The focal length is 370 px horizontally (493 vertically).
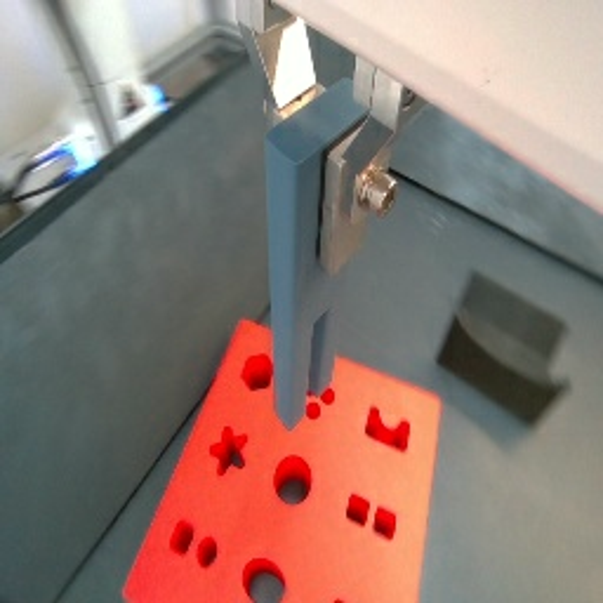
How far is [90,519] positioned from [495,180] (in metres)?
0.626

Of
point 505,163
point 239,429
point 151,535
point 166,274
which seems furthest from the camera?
point 505,163

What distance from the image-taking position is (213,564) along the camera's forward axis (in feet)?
1.028

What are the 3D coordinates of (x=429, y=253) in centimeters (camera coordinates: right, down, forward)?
(20.2, -5.7, 55.0)

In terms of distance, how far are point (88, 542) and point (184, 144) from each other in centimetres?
33.7

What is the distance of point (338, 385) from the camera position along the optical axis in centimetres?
39.3

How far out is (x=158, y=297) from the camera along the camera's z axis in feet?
1.352

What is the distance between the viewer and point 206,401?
38.5 centimetres

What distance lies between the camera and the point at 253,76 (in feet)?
1.634

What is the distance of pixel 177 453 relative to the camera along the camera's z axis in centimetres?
41.0

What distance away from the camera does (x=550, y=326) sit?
1.471 feet

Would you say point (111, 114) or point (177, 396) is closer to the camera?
point (177, 396)

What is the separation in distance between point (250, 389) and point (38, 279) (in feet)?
0.743

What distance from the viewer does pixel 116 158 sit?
0.394 meters

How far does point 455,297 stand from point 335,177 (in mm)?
447

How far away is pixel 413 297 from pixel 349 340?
10.7 cm

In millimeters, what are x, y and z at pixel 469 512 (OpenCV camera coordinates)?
(181, 161, 377)

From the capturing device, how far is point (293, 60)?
127 mm

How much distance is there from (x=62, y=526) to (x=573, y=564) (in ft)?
1.607

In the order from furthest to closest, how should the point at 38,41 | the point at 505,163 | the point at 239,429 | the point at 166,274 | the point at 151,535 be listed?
the point at 38,41 → the point at 505,163 → the point at 166,274 → the point at 239,429 → the point at 151,535

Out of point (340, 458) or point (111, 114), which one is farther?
point (111, 114)

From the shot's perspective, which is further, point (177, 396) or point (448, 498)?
point (177, 396)

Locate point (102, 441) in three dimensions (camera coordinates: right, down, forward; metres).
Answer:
(-0.194, 0.104, 0.370)
